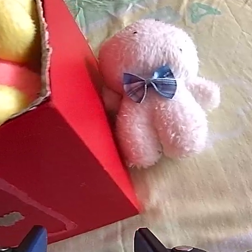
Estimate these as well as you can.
Question: Depth to the pink plush located at (156, 99), please. Use centimeters. Roughly is fine.
Answer: 24

Question: Guess how far the spot at pixel (217, 55) is from the lens. Use centimeters. Roughly is fine.
Answer: 31

Question: In three-dimensional space, how far apart are the spot at pixel (151, 60) and the pink plush located at (156, 99) in centimeters? Roughly is fine.
Answer: 3

